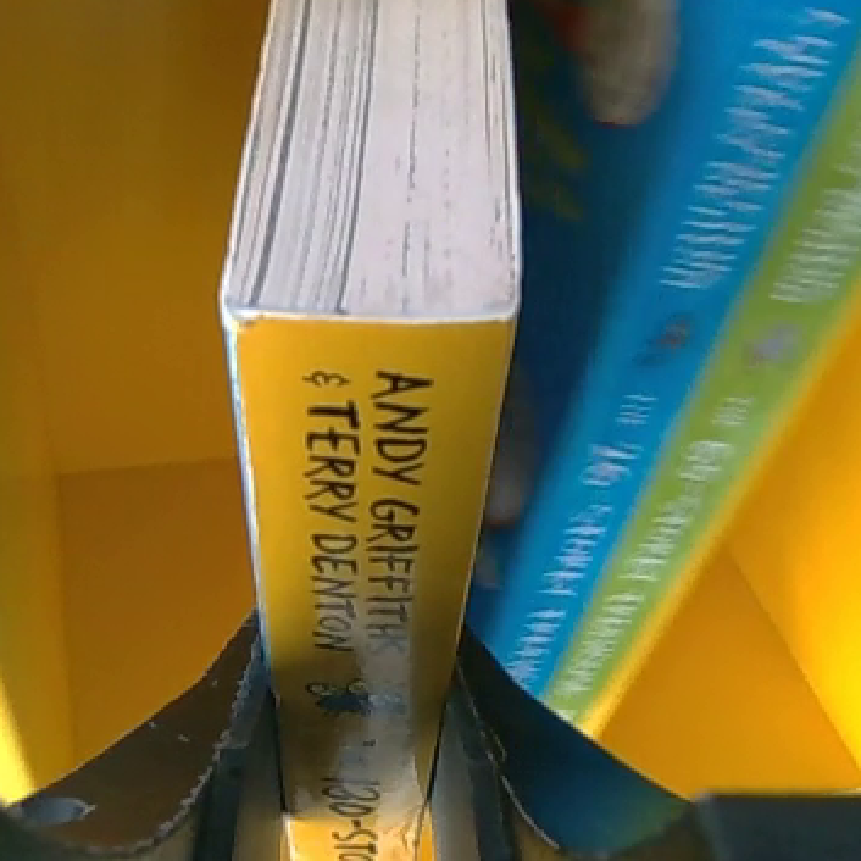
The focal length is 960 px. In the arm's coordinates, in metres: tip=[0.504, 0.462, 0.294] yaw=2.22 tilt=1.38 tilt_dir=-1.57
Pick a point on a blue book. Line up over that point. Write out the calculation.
Blue book: pixel (686, 54)
Going straight down, the gripper lands: right of the picture
Offset right in the picture ≈ 0.023 m (measured in the arm's xy plane; from this camera angle, the point appears left of the landing spot)
Offset up in the picture ≈ 0.080 m
Picture right, in the arm's axes = (cos(yaw), sin(yaw)) = (cos(2.22), sin(2.22)) = (-0.605, 0.797)
Picture up, in the arm's axes = (-sin(yaw), cos(yaw)) = (-0.797, -0.605)
Move = offset right × picture right + offset up × picture up = 0.023 × (-0.605, 0.797) + 0.080 × (-0.797, -0.605) = (-0.078, -0.030) m
New position = tip + move = (0.504, 0.462) + (-0.078, -0.030) = (0.426, 0.432) m
Distance to move = √((-0.078)² + (-0.030)²) = 0.084 m
Lined up to begin with (within 0.02 m)? 0.084 ≥ 0.02, so no
